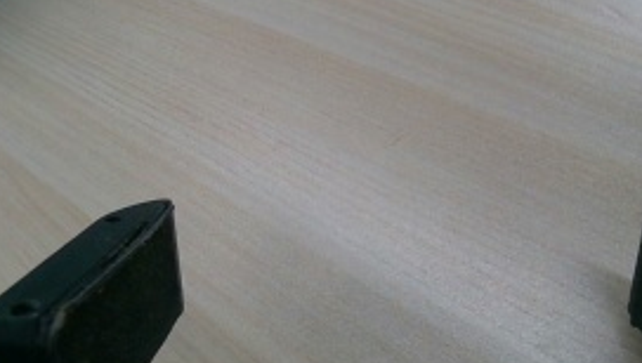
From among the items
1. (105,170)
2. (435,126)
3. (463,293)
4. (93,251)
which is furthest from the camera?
(105,170)

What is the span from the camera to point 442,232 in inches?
4.74

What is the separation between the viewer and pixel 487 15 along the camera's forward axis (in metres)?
0.15

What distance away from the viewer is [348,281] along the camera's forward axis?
0.12 meters

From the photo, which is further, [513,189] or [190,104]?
[190,104]

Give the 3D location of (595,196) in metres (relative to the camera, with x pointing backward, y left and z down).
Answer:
(-0.114, -0.063, 0.004)

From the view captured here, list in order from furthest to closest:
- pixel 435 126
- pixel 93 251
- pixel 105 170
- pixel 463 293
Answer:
pixel 105 170, pixel 435 126, pixel 463 293, pixel 93 251

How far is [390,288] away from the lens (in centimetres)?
11.7

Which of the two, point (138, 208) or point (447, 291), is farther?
point (447, 291)

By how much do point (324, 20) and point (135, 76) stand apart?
6.7cm

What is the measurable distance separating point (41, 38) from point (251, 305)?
148 mm

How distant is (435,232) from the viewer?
0.12m

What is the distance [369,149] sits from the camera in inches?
5.43

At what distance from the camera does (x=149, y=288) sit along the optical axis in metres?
0.08

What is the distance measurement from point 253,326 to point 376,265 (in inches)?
1.27

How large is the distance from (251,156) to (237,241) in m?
0.03

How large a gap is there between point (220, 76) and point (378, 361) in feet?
0.34

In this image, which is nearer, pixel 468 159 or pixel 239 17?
pixel 468 159

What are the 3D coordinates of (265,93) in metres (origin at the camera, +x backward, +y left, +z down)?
(-0.158, 0.017, -0.027)

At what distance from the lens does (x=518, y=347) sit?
0.338ft

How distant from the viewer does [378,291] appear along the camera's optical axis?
0.386 feet

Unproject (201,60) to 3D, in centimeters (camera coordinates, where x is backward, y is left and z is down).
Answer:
(-17.4, 3.9, -4.0)

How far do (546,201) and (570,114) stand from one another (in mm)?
26
